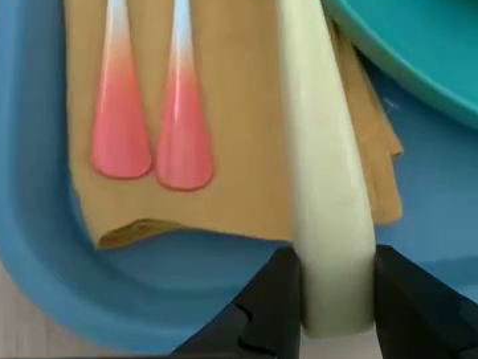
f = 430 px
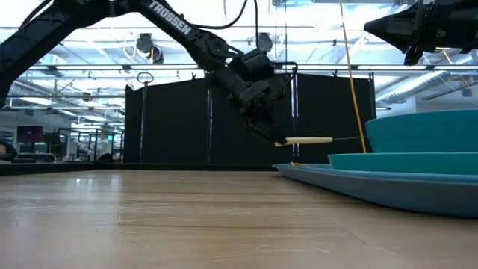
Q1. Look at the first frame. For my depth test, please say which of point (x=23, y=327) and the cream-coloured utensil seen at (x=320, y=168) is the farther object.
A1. Point (x=23, y=327).

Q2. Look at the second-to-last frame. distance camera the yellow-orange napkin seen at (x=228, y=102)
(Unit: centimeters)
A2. 17.5 centimetres.

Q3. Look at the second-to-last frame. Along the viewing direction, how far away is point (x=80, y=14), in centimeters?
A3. 18.0 centimetres.

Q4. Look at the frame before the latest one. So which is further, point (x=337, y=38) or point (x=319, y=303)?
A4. Point (x=337, y=38).

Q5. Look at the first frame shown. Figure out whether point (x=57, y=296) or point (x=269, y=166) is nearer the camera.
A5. Point (x=57, y=296).

